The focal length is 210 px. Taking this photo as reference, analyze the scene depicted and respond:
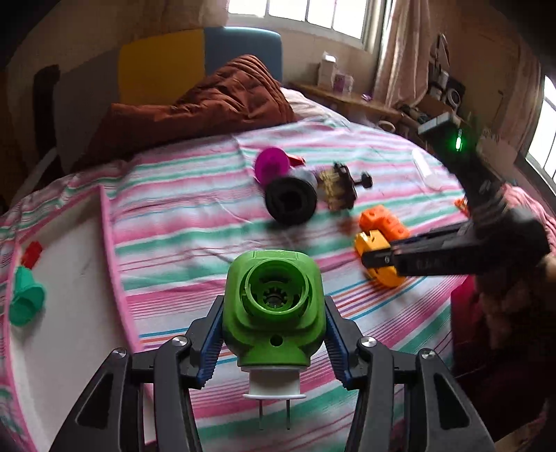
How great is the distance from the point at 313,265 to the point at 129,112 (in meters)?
0.40

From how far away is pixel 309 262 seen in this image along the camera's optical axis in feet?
0.35

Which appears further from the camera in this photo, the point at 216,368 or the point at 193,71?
the point at 193,71

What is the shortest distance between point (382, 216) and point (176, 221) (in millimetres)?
246

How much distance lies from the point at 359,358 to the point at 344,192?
0.21 metres

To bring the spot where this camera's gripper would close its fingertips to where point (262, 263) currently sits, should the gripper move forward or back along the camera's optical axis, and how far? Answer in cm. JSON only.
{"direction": "back", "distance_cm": 3.7}

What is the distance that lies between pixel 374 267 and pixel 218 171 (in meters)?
0.25

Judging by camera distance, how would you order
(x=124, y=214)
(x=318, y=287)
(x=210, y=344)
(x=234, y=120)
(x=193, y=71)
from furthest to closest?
(x=193, y=71) > (x=234, y=120) > (x=124, y=214) > (x=318, y=287) > (x=210, y=344)

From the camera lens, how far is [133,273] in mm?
172

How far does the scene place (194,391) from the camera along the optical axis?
0.377 feet

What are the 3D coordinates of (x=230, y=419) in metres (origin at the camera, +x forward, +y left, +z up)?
(0.106, 0.029, -0.118)

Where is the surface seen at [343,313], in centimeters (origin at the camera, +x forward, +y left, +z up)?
(17.0, -6.0, -6.1)

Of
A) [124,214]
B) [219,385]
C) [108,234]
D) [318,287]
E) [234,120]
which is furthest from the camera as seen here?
[234,120]

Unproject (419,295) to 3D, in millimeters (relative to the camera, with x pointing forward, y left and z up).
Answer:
(188, -158, -57)

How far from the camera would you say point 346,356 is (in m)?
0.07

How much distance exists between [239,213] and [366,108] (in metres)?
0.98

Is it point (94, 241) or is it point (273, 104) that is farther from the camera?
point (273, 104)

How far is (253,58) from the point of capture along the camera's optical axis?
0.49m

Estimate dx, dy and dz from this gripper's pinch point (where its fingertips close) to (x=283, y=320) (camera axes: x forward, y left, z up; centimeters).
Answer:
(-4.5, -0.4, 0.2)

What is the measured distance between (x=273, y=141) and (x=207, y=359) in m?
0.40

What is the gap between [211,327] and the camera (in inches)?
3.43

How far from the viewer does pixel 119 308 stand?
0.12m

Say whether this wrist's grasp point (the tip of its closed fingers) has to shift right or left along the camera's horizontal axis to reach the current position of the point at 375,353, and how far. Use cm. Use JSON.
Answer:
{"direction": "right", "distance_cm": 3.9}

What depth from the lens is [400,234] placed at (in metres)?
0.22

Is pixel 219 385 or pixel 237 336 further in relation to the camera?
pixel 219 385

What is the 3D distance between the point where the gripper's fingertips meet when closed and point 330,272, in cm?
8.9

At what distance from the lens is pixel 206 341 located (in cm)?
7.8
